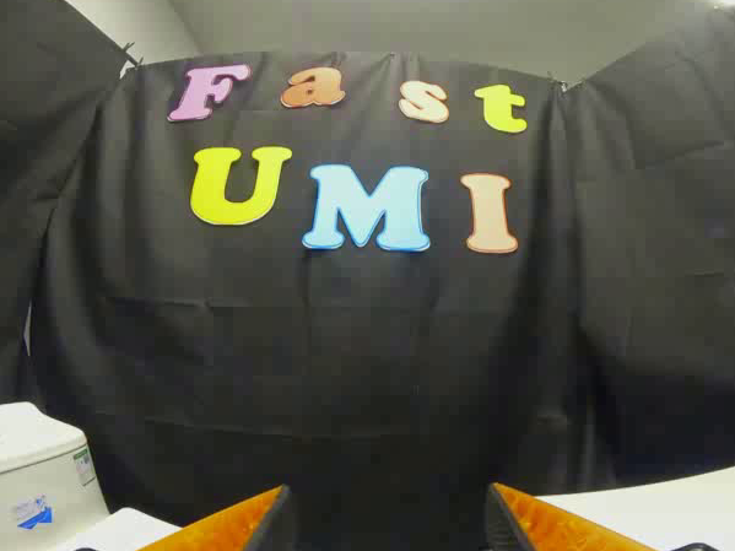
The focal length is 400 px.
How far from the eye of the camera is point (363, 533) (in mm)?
913

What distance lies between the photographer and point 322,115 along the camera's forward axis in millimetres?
1231

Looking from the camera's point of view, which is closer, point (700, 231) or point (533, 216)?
point (700, 231)

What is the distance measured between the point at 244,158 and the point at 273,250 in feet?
1.216

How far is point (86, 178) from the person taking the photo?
1064 millimetres

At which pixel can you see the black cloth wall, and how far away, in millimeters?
[341,392], 1001 millimeters

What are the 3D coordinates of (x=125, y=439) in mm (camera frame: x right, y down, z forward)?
(-709, 505, 909)

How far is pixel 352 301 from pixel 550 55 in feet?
5.250

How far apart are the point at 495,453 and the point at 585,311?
1.795ft

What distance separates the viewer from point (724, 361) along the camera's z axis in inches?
23.74

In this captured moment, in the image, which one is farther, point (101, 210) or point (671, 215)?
point (101, 210)

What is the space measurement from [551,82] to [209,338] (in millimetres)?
1588

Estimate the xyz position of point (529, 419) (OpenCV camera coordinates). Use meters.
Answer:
(0.471, 0.474, 1.034)

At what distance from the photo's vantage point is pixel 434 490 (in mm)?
962

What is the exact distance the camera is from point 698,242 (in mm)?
736

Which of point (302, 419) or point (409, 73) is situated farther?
point (409, 73)

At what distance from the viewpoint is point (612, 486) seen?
0.800 metres

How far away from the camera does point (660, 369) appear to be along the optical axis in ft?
2.489
